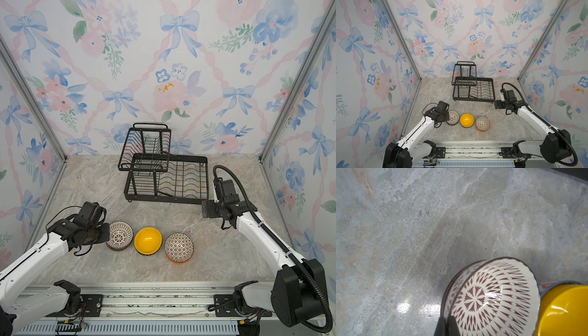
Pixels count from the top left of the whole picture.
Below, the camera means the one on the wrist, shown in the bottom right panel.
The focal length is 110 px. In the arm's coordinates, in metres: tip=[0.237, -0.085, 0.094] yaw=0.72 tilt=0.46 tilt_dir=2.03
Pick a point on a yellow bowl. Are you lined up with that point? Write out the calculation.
Yellow bowl: at (571, 320)
Where the gripper would land: (438, 291)
Offset right in the image ≈ 0.199 m
Offset up in the image ≈ -0.037 m
Image right, in the arm's axes = (cos(yaw), sin(yaw)) = (cos(0.72), sin(0.72)) = (0.752, 0.659)
Image up, in the arm's axes = (-sin(yaw), cos(yaw)) = (-0.659, 0.752)
Move = offset right × image right + offset up × image up = 0.199 × (0.752, 0.659) + (-0.037) × (-0.659, 0.752) = (0.174, 0.103) m
Target = tip + move = (0.237, -0.085) + (0.174, 0.103) = (0.411, 0.018) m
Distance to move = √(0.174² + 0.103²) = 0.202 m
Lined up (within 0.02 m)? 0.202 ≥ 0.02, so no
